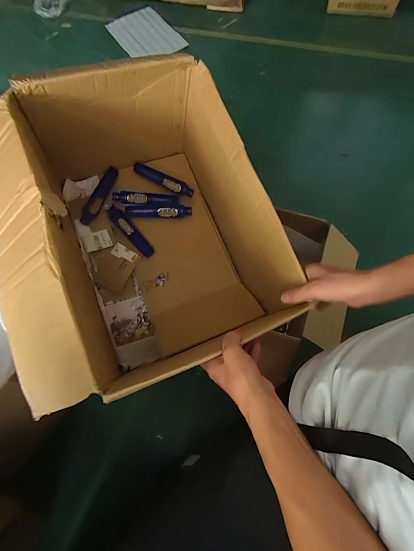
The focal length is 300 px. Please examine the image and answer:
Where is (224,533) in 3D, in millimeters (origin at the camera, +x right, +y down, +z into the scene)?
(36, 529, 607)

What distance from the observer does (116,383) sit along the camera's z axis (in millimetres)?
571

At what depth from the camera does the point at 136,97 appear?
65.0cm

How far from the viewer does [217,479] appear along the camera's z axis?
0.713m

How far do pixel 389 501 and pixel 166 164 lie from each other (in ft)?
2.726

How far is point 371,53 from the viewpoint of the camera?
171.4 centimetres

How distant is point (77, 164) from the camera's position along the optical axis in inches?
29.89

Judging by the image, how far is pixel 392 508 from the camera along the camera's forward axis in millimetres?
256

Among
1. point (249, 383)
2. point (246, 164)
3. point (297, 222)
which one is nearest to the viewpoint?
point (249, 383)

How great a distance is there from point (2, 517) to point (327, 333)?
96.0 centimetres

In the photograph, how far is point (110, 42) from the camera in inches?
74.56

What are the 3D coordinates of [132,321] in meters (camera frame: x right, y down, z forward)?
(-0.183, 0.114, 0.730)

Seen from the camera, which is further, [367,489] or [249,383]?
[249,383]

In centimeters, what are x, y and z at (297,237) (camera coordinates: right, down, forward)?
(28.1, -12.0, 91.6)

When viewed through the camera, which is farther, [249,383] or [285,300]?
[285,300]

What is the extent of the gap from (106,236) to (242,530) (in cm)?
73.1

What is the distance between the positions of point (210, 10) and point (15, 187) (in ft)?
7.441

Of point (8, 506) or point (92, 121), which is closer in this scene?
point (92, 121)

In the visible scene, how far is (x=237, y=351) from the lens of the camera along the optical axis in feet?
1.346

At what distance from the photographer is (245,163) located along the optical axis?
553 millimetres

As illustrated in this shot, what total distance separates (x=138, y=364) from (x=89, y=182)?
0.507 metres

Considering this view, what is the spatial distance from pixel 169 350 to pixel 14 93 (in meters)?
0.587

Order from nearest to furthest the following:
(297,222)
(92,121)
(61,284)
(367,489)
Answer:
(367,489), (61,284), (92,121), (297,222)
